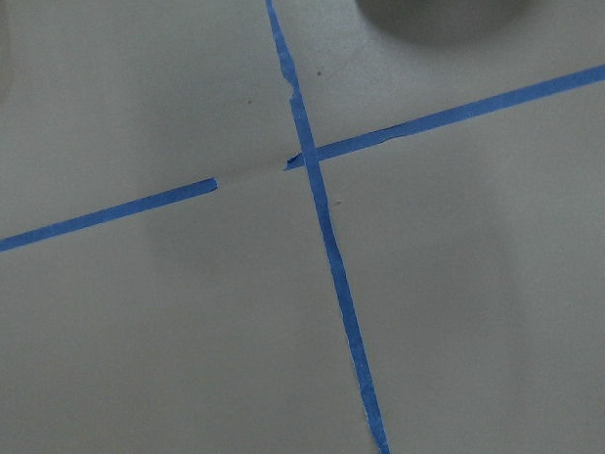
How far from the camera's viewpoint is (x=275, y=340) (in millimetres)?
319

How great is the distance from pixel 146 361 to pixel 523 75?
1.093 ft

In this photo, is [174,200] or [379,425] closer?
[379,425]

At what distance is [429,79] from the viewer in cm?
31.5

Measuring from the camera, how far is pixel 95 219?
347 millimetres

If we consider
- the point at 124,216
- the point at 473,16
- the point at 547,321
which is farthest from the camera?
the point at 124,216

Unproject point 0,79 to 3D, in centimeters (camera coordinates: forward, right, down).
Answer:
(37.0, -24.9, -12.1)

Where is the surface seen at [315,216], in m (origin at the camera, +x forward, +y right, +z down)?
(0.320, 0.009, -0.007)

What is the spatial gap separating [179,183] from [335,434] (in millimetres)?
211

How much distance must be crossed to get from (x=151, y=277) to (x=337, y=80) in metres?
0.20

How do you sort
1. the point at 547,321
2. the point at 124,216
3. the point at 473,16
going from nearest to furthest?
1. the point at 547,321
2. the point at 473,16
3. the point at 124,216

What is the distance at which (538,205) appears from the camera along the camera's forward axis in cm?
29.7

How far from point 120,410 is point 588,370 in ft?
1.06

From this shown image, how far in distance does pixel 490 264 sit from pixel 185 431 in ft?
0.80

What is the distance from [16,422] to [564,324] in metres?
0.40

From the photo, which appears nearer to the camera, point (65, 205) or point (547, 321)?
point (547, 321)

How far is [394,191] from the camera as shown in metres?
0.31

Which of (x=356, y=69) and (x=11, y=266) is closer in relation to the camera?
(x=356, y=69)

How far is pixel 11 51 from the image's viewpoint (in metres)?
0.37

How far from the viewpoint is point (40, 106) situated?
0.36 meters

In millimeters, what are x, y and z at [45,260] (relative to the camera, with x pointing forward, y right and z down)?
(351, -200, 26)

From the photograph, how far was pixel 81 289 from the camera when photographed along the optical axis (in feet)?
1.13

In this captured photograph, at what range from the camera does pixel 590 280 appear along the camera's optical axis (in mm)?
289
